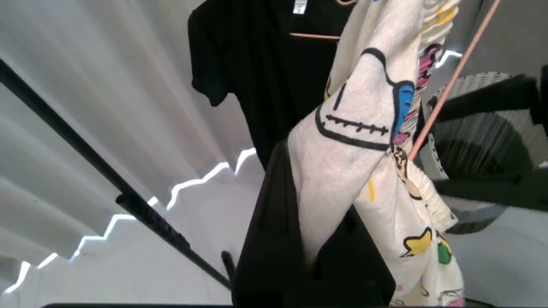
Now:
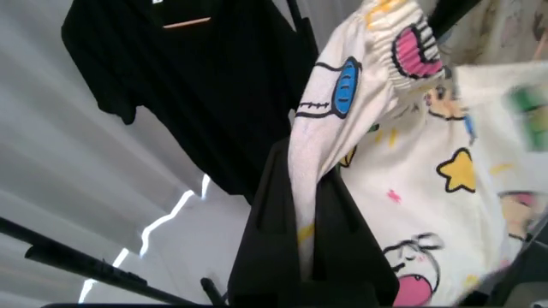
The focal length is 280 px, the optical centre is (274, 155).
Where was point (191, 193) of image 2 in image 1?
[226, 165]
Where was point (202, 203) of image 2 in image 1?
[233, 177]
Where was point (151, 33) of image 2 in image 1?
[276, 36]
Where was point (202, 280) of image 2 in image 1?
[223, 252]
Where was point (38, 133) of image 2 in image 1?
[116, 79]
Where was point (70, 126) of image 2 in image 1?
[143, 79]
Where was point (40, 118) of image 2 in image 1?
[121, 67]
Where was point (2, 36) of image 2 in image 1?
out of view
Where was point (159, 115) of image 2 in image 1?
[246, 103]
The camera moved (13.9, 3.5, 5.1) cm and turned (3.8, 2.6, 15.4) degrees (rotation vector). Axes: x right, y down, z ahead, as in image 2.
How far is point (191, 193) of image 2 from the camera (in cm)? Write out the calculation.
Match in image 1: (226, 165)
Lens distortion: small
Without the rotation = (226, 165) rotated by (-3.8, -2.6, -15.4) degrees = (220, 198)
Disparity in x = 220 - 191 = 29 px
Pixels from centre = 220 - 274 = -54 px
Depth = (focal length * move right - pixels from centre * move ahead) / disparity = (280 * 13.9 - (-54) * 5.1) / 29 = (3892 - (-275.4)) / 29 = 4167.4 / 29 = 143.7 cm
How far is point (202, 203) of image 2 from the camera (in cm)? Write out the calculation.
Match in image 1: (233, 177)
Lens distortion: small
Without the rotation = (233, 177) rotated by (-3.8, -2.6, -15.4) degrees = (230, 208)
Disparity in x = 230 - 202 = 28 px
Pixels from centre = 230 - 274 = -44 px
Depth = (focal length * move right - pixels from centre * move ahead) / disparity = (280 * 13.9 - (-44) * 5.1) / 28 = (3892 - (-224.4)) / 28 = 4116.4 / 28 = 147.0 cm
